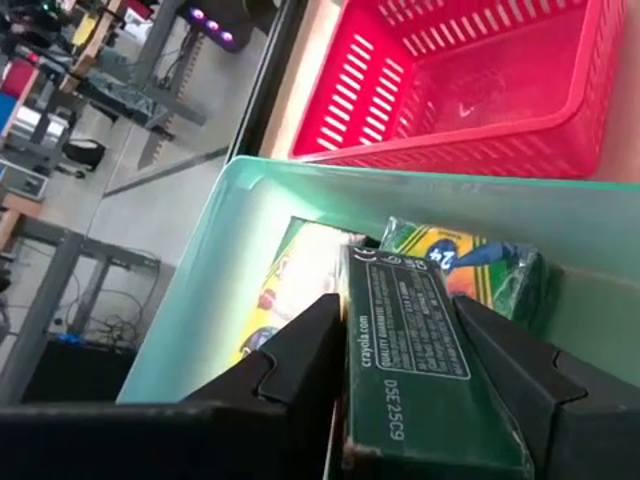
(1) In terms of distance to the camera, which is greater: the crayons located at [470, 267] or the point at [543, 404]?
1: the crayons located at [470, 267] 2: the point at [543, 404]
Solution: 1
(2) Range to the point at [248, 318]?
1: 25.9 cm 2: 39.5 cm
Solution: 1
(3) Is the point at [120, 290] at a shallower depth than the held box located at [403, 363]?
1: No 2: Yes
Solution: 1
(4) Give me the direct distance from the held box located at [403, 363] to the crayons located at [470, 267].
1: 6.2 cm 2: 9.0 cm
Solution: 2
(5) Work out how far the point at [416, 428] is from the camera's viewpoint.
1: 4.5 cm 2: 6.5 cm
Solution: 2
